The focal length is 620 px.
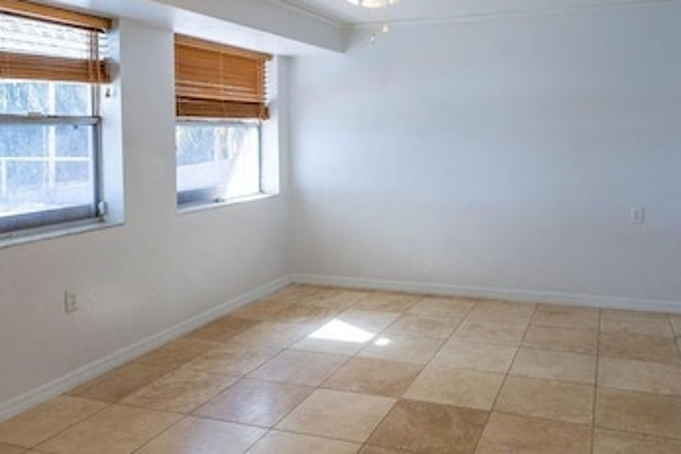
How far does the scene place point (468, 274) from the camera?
4960mm

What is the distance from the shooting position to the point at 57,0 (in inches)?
123

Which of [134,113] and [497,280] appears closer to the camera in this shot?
[134,113]

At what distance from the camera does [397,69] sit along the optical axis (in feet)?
16.2

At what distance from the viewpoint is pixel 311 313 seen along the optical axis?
4.68 m

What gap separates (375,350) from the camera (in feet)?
12.8

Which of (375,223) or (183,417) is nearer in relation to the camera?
(183,417)

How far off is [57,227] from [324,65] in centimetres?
254

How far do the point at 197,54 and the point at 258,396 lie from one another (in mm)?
2345

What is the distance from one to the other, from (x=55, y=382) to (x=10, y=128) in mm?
1306

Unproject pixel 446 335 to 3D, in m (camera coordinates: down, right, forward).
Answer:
(0.69, 0.70, 4.11)

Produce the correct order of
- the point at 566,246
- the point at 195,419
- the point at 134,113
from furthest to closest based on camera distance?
the point at 566,246 > the point at 134,113 > the point at 195,419

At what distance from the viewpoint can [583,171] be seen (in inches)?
175

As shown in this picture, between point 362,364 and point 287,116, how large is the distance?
2478 mm

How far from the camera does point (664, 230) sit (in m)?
4.28

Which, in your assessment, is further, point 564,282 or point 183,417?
point 564,282

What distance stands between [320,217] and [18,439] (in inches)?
114

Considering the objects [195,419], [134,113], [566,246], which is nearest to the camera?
[195,419]

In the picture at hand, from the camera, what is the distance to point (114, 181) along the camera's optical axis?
3722 mm

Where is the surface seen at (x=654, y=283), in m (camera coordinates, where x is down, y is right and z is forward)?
(0.41, 2.27, 4.38)

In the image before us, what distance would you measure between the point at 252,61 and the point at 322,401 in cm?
286

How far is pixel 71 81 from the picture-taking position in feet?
11.3

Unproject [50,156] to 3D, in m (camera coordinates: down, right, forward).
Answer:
(-0.40, -1.55, 3.48)
